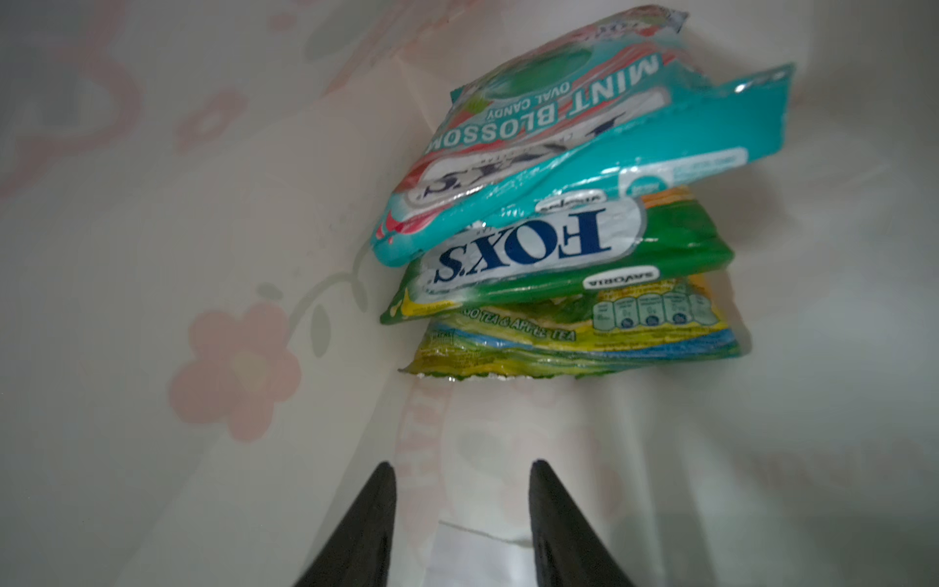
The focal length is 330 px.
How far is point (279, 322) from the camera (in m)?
0.13
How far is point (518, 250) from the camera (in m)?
0.13
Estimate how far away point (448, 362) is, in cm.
15.6
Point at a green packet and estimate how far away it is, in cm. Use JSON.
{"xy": [594, 243], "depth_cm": 11.6}
